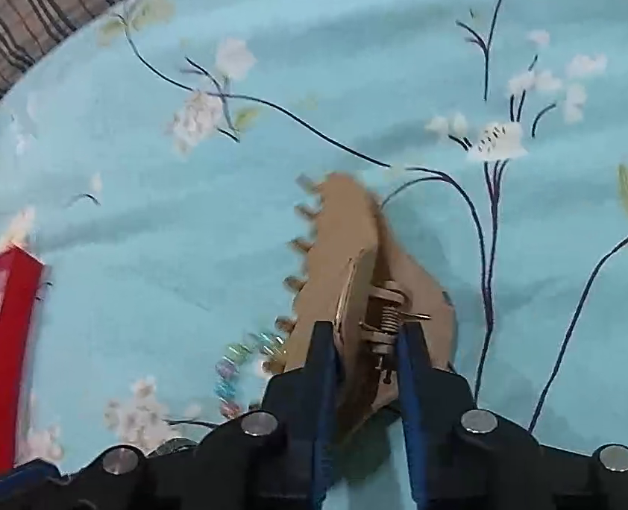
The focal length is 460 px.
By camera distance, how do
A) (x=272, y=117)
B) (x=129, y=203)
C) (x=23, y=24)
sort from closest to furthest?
(x=272, y=117)
(x=129, y=203)
(x=23, y=24)

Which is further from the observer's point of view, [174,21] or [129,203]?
[174,21]

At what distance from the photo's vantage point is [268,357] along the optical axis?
18.7cm

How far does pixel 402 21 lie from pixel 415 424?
0.622 ft

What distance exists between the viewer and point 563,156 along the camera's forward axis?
0.14 meters

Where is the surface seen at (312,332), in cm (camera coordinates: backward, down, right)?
(-11.4, 1.9, -0.1)

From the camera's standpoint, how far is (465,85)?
0.578ft

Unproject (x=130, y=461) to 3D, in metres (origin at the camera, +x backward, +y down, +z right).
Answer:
(-0.073, 0.038, -0.034)

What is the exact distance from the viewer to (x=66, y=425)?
21.0 cm

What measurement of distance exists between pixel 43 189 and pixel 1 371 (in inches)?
5.93

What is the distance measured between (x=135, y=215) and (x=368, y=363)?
7.53 inches

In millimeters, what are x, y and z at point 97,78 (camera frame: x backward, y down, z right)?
(-314, -133, -174)

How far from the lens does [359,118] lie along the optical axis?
0.674 ft

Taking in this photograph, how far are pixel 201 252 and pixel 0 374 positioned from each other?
0.522 feet

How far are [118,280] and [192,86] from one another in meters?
0.13

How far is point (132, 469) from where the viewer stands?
72 millimetres

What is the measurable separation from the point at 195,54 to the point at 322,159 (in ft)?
0.44

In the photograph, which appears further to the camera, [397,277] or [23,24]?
[23,24]

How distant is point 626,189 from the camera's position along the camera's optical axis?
0.12 metres

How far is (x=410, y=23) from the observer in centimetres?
19.9

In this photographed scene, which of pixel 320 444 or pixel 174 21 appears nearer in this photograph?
pixel 320 444

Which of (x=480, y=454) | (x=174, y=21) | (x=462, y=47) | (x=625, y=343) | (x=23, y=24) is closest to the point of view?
(x=480, y=454)

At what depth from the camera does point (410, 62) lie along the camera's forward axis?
0.640 ft
